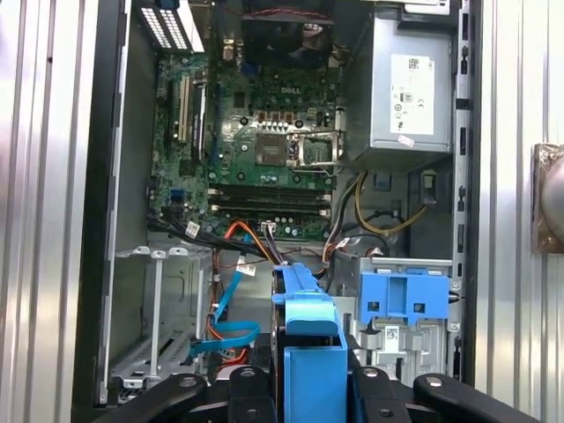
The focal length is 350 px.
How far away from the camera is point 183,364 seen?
35.8cm

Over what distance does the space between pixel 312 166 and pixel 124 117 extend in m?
0.232

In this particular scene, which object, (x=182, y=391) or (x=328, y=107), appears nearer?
(x=182, y=391)

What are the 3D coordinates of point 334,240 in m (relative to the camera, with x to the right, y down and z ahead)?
(0.072, 0.031, 0.466)

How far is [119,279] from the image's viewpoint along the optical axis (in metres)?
0.389

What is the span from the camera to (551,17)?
51.5 cm

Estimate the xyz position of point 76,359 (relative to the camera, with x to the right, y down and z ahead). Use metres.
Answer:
(-0.178, 0.125, 0.300)

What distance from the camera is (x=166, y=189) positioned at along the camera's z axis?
0.465 meters

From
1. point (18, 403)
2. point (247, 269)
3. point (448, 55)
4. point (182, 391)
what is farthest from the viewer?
point (18, 403)

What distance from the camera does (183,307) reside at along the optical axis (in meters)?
0.475

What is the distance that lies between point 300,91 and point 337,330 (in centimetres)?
41.6

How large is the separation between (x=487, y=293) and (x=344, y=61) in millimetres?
380

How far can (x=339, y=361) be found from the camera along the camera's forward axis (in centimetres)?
11.7

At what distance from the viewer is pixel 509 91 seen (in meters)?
0.508

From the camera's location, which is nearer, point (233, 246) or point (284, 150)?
point (233, 246)

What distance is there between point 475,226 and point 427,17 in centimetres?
20.4

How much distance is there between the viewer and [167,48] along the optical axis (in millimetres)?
460

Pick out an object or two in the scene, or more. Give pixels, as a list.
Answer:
- cables [251, 236]
